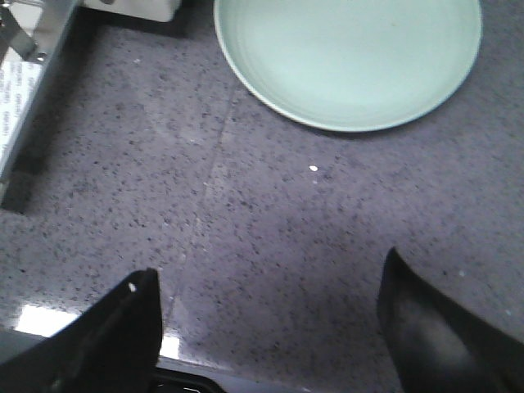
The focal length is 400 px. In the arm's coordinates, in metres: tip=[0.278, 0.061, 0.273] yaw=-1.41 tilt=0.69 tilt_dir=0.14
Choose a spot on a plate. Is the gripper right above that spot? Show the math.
Plate: pixel (350, 65)
Where the gripper would land: (265, 313)
Gap right in the picture ≈ 0.069 m
Gap up in the picture ≈ 0.182 m
Picture right, in the arm's axes = (cos(yaw), sin(yaw)) = (cos(-1.41), sin(-1.41)) = (0.160, -0.987)
Picture up, in the arm's axes = (-sin(yaw), cos(yaw)) = (0.987, 0.160)
Move = gap right × picture right + gap up × picture up = 0.069 × (0.160, -0.987) + 0.182 × (0.987, 0.160) = (0.191, -0.039) m
Goal = tip + move = (0.278, 0.061) + (0.191, -0.039) = (0.469, 0.022) m
Distance to move = √(0.191² + (-0.039)²) = 0.195 m
Lined up (within 0.02 m)? 0.195 ≥ 0.02, so no
